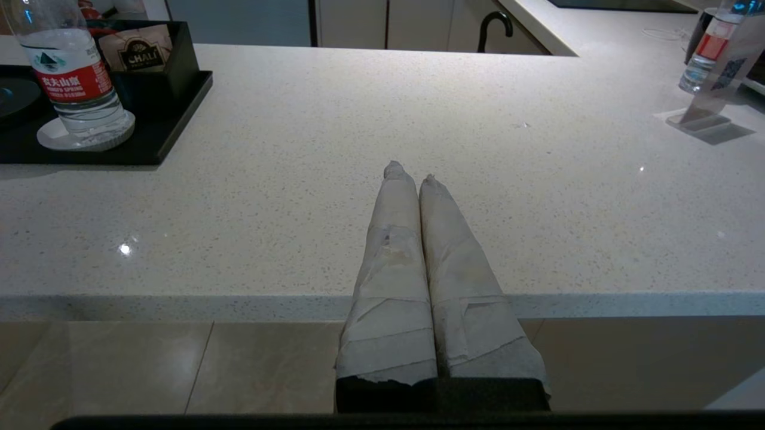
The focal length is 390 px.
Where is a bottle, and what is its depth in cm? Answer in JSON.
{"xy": [46, 21], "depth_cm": 37.5}
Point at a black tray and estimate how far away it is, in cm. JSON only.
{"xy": [144, 150], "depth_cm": 46.4}
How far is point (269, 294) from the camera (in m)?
0.324
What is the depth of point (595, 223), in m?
0.413
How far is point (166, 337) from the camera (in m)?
1.219
